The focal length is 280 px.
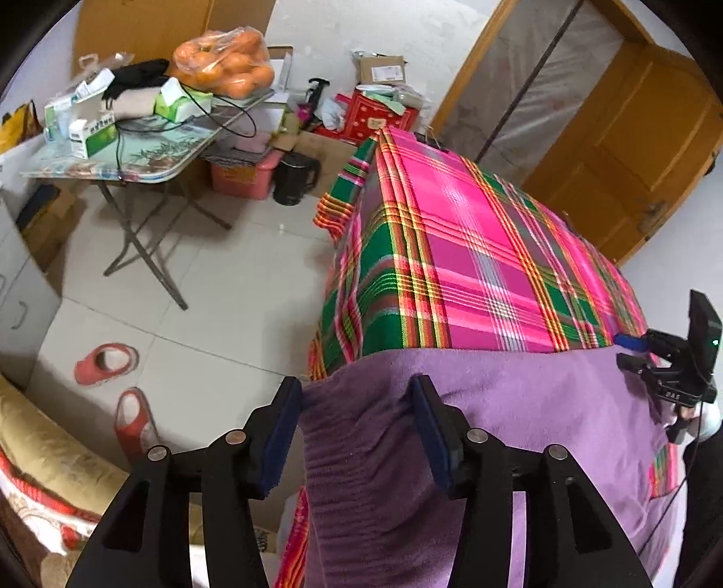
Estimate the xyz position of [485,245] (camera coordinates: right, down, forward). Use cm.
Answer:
(11.1, -5.8, 22.5)

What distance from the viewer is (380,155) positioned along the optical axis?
263mm

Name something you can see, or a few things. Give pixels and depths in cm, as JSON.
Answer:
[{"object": "purple garment", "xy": [520, 407], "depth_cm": 12.0}, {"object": "pink-green plaid bedspread", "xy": [475, 253], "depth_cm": 20.9}]

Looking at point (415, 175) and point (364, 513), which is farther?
point (415, 175)

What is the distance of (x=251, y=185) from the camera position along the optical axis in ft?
3.521

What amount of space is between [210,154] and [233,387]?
92.5 centimetres

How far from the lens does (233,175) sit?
101.4 centimetres

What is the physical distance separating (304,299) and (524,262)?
0.817 meters

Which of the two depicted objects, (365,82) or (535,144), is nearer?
(365,82)

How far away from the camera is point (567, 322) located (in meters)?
0.219

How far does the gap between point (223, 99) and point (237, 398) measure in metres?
0.799

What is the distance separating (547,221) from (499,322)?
1.003 ft

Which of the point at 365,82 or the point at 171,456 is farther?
the point at 365,82

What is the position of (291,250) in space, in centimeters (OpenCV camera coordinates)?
(-27.3, -23.8, 106.8)

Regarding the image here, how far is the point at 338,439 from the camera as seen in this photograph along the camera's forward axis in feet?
0.329

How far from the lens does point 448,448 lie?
0.224 ft

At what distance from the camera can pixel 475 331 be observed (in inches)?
6.38

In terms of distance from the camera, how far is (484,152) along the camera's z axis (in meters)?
1.475
